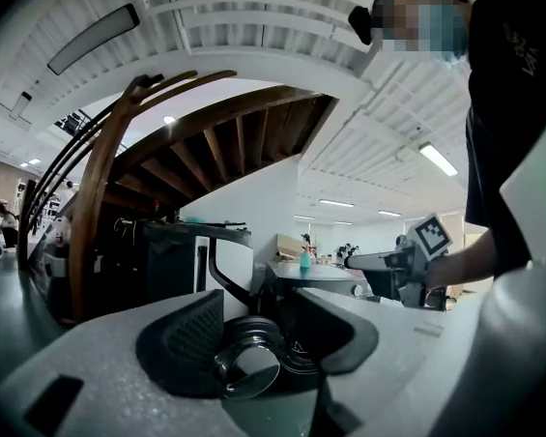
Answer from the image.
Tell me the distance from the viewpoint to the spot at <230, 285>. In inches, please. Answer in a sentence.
The camera sees the spot at <230, 285> at a depth of 31.0in.
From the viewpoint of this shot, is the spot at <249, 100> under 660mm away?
no
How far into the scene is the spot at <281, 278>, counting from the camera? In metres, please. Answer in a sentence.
The range from the camera to the spot at <281, 278> is 0.726m.
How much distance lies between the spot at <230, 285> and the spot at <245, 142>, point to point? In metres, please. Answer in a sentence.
The spot at <245, 142> lies at a distance from the spot at <230, 285> of about 1.504m.
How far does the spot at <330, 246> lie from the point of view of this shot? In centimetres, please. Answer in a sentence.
Seen from the camera, the spot at <330, 246> lies at a depth of 706.6cm.
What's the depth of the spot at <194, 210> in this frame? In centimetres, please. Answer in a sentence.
The estimated depth of the spot at <194, 210> from the camera is 196.0cm.
